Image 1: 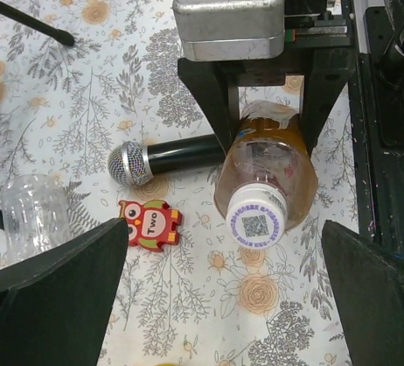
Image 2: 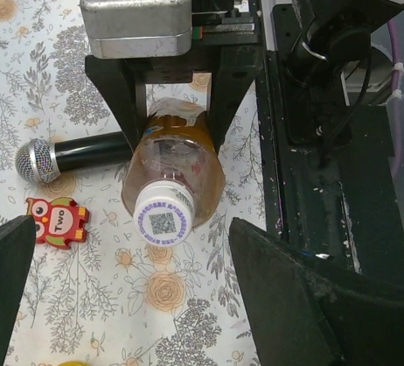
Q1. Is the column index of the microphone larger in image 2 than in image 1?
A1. no

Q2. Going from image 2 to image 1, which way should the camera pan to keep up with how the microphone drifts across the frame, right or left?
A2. right

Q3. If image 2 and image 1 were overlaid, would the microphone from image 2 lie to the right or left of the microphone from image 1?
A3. left

